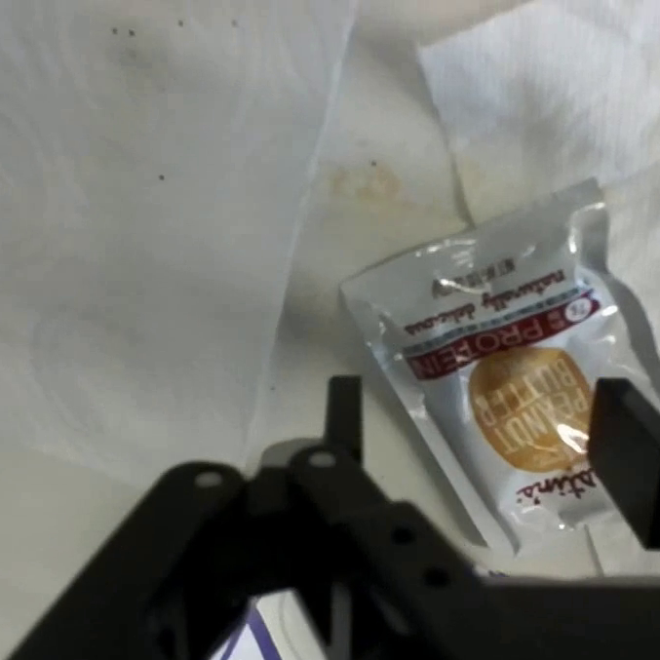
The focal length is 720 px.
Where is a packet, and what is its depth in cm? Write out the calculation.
Location: (484, 310)
Edge pixels: (413, 421), (628, 337)
Size in pixels = √((628 − 413)² + (421 − 337)²) = 231 px
Actual size ≈ 6.5 cm
Depth = focal length × actual size / size in pixels = 720 × 6.5 / 231 = 20.3 cm
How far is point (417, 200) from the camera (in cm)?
18.3
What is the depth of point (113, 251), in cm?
21.0
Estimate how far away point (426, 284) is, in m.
0.195
